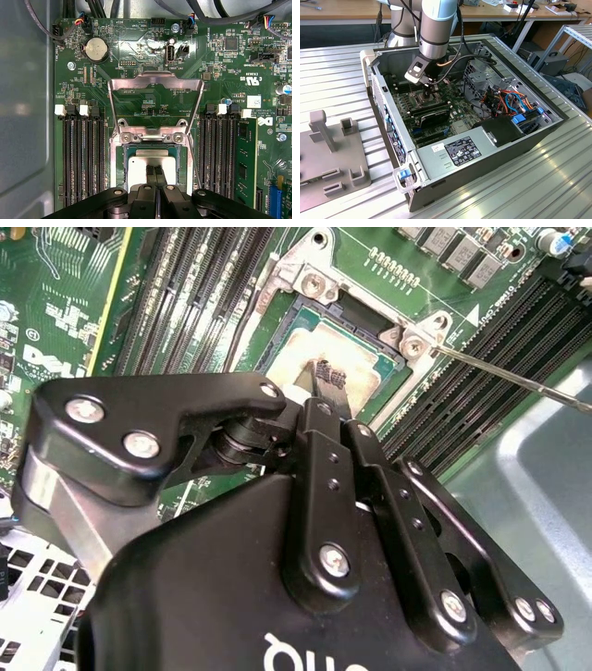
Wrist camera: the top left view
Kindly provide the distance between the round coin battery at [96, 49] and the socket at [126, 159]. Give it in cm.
approximately 10.4 cm
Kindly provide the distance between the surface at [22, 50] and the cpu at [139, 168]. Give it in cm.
approximately 13.0 cm
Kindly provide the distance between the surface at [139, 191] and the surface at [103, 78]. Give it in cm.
approximately 10.5 cm
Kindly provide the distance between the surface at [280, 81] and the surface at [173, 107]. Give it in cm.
approximately 10.4 cm
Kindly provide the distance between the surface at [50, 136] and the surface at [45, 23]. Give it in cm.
approximately 10.1 cm
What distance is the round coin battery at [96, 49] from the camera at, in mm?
approximately 161 mm
